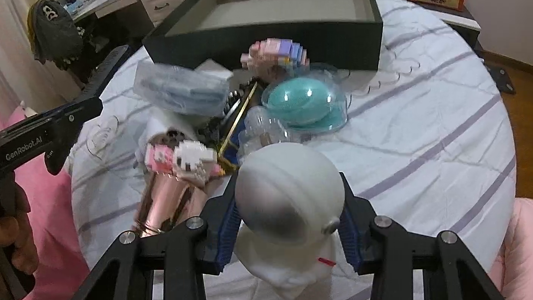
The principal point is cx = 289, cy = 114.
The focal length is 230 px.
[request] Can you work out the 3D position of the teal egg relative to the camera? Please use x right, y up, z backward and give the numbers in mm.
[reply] 11, 15, -182
